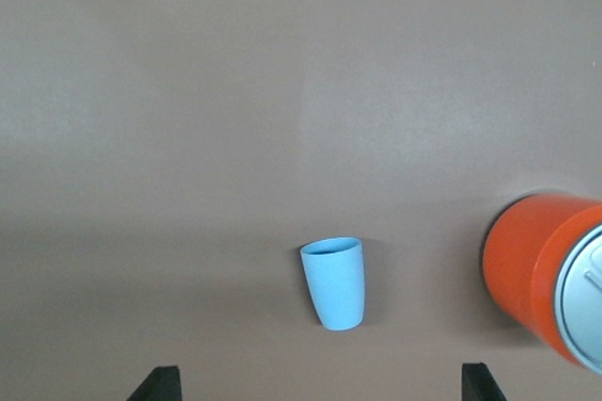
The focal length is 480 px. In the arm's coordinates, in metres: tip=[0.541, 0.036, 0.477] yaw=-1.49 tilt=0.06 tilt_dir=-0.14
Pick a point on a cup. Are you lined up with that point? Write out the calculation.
Cup: at (333, 263)
Spot straight below the gripper: (337, 224)
Gap right in the image: about -0.005 m
Gap up in the image: about -0.042 m
Image right, in the arm's axes = (cos(yaw), sin(yaw)) = (cos(-1.49), sin(-1.49)) = (0.081, -0.997)
Image up, in the arm's axes = (-sin(yaw), cos(yaw)) = (0.997, 0.081)
Move = gap right * image right + gap up * image up = -0.005 * (0.081, -0.997) + (-0.042) * (0.997, 0.081) = (-0.042, 0.002) m
Target = tip + move = (0.541, 0.036) + (-0.042, 0.002) = (0.499, 0.038) m
Length of the move = sqrt((-0.042)^2 + 0.002^2) = 0.042 m
Lined up (within 0.02 m)? 0.042 >= 0.02, so no
